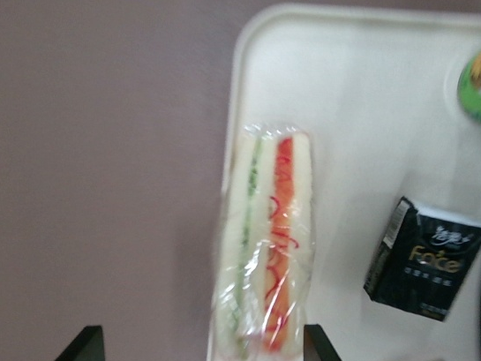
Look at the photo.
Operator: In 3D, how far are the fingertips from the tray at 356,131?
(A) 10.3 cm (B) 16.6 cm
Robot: B
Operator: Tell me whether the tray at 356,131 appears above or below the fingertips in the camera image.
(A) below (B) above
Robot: B
